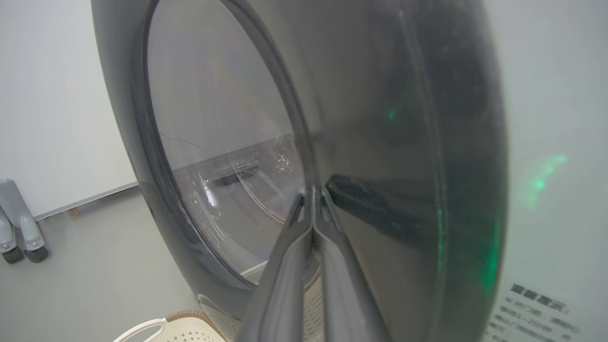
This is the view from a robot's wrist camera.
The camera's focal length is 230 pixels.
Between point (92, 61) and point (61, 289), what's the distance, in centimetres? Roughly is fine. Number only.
83
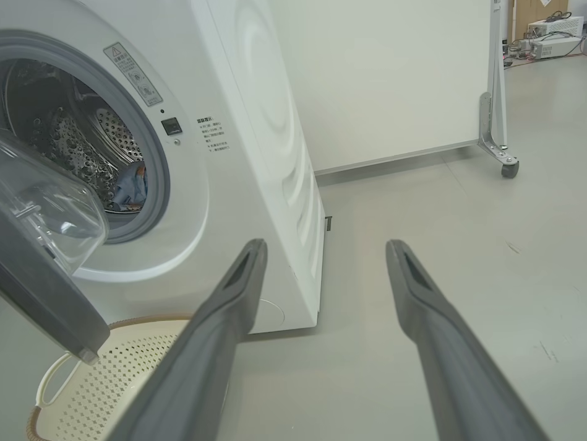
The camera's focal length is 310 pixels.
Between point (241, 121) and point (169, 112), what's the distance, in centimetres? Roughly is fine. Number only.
9
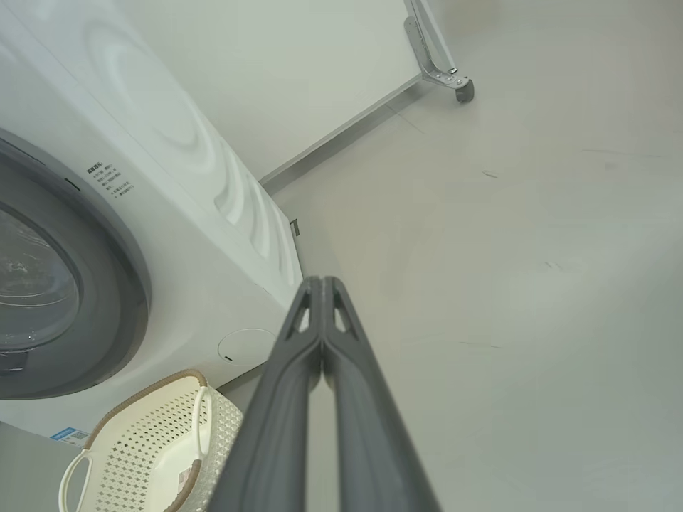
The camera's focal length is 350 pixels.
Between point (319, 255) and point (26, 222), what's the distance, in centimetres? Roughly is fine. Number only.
57
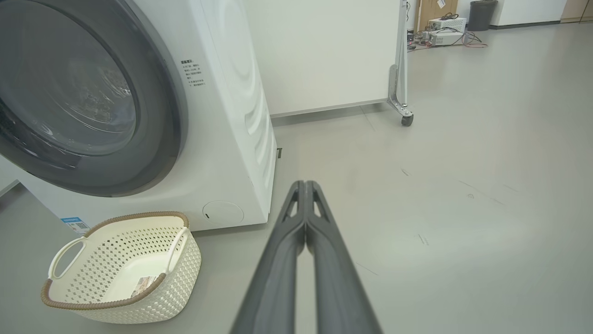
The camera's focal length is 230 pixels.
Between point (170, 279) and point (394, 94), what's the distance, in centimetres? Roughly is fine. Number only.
119
